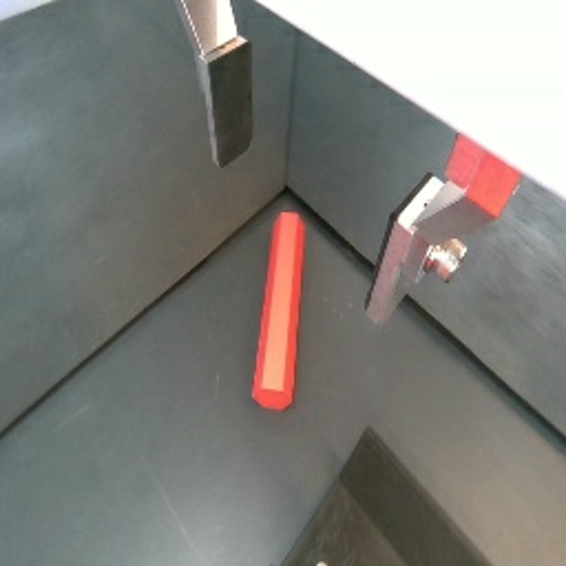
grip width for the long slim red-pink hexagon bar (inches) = 1.3
